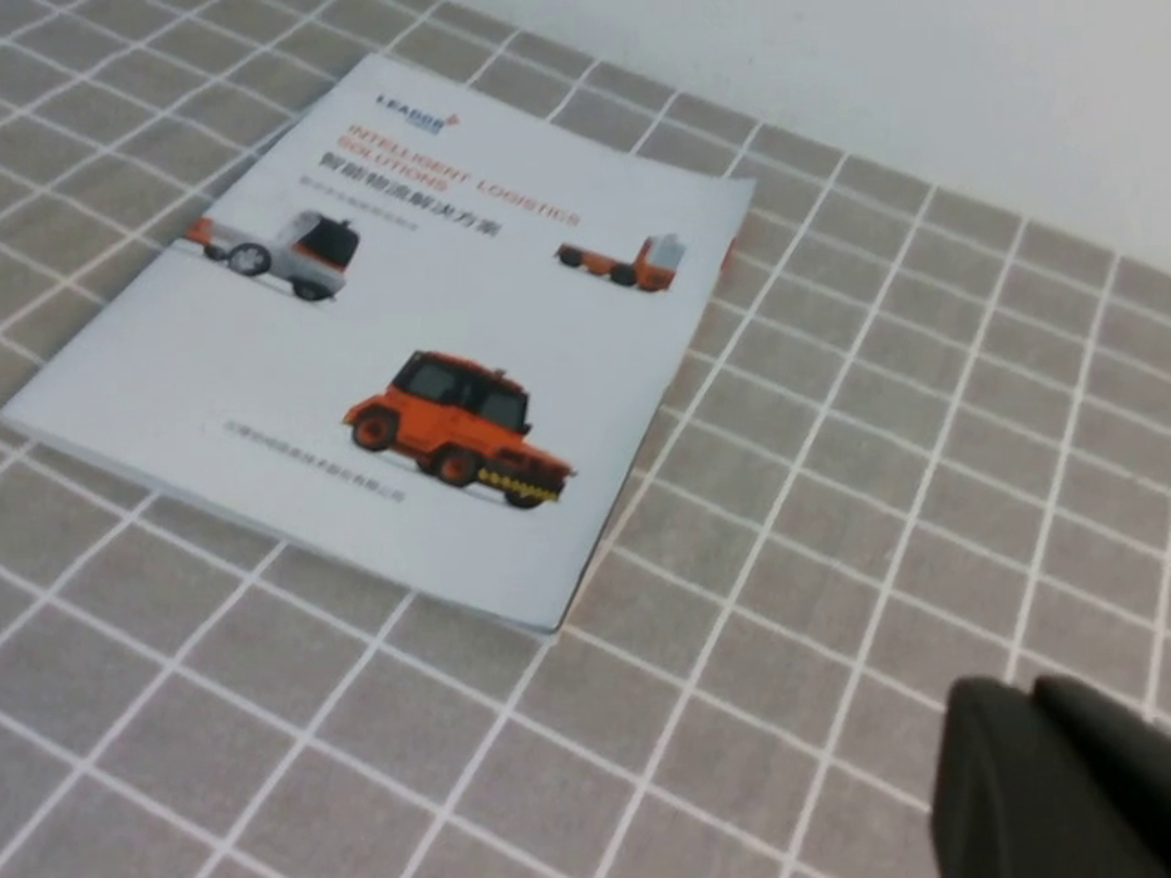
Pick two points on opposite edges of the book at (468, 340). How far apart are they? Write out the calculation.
Physical size ≈ 21.5 cm
Endpoints: (188, 229), (654, 415)
Size in the image = √((654 − 188)² + (415 − 229)²) = 502 px
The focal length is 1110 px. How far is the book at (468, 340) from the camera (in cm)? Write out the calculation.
Distance from the camera = focal length × physical size ÷ size in the image = 1110 × 21.5 ÷ 502 = 47.5 cm
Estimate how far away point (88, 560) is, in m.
0.37
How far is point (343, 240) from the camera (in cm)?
49.2
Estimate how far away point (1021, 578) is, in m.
0.43
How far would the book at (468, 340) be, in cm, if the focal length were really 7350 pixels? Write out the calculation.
Distance from the camera = focal length × physical size ÷ size in the image = 7350 × 21.5 ÷ 502 = 314.8 cm
